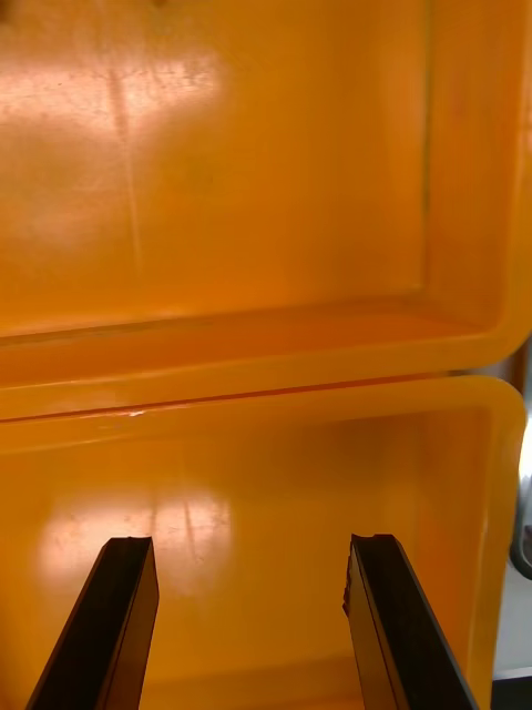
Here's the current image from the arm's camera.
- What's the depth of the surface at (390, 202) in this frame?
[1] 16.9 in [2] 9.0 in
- 2
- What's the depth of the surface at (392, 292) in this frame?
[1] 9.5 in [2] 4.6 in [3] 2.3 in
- 1
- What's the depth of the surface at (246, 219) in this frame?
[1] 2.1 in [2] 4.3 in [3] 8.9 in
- 3
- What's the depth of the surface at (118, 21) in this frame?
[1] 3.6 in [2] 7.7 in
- 2
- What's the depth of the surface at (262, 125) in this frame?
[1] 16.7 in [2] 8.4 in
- 2
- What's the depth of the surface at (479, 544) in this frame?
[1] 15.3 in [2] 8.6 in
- 2
